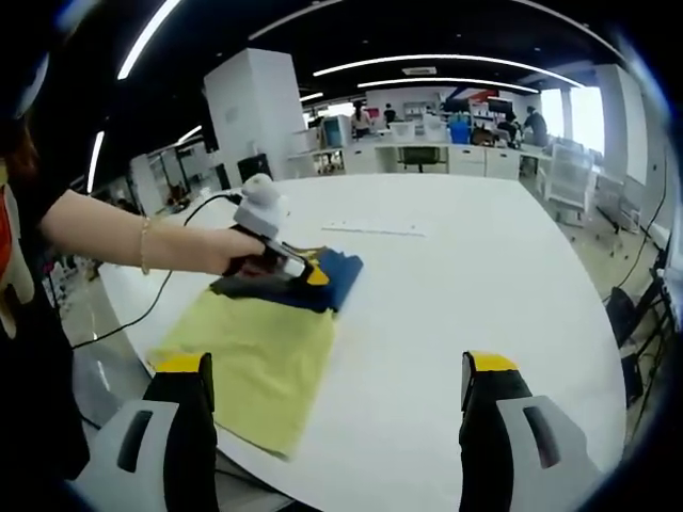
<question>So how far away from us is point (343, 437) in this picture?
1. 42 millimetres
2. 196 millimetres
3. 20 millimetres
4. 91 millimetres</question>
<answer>2</answer>
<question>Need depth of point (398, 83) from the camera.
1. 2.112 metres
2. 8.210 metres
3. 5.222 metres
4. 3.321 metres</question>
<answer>3</answer>
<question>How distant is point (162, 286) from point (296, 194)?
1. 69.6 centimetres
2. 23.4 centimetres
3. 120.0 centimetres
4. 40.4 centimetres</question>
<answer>1</answer>
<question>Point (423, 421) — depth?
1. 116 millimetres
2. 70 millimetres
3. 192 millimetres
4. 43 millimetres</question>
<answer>3</answer>
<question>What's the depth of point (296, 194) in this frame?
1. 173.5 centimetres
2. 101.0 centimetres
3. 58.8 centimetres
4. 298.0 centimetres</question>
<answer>2</answer>
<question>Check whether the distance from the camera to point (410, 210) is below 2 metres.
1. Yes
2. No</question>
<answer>1</answer>
